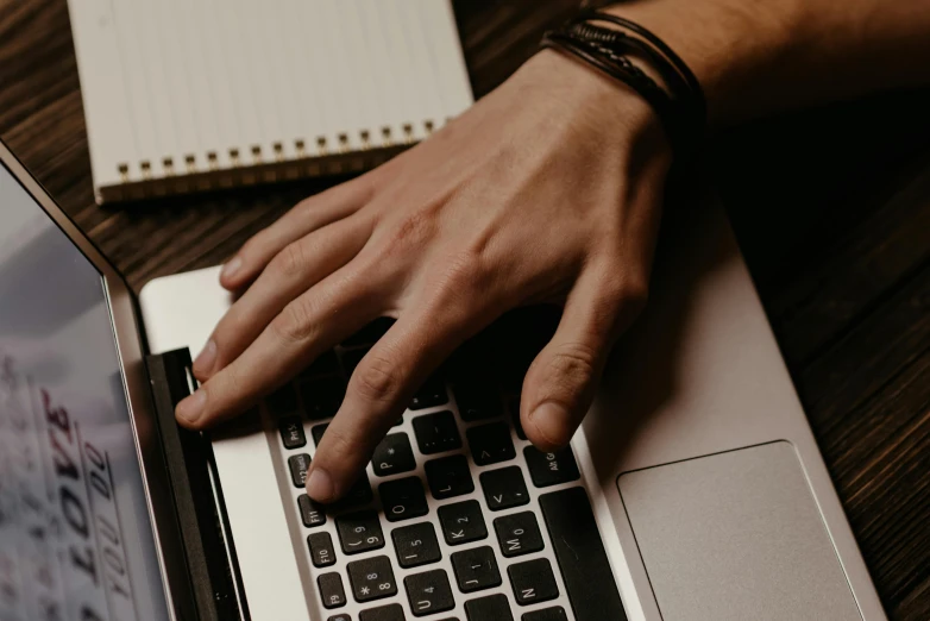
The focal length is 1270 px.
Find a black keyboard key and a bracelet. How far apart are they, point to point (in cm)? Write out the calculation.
Black keyboard key: pixel (580, 554), depth ~ 46.2 cm
Bracelet: pixel (621, 68), depth ~ 49.6 cm
Offset across the image ~ 18.4 cm
Depth offset = 49.6 - 46.2 = 3.4 cm
Distance = sqrt(offset across the image**2 + depth offset**2) = sqrt(18.4**2 + 3.4**2) = 18.7 cm
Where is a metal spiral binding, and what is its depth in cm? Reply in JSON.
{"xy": [264, 163], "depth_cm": 51.3}
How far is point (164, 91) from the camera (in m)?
0.52
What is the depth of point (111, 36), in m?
0.53
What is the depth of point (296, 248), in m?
0.49
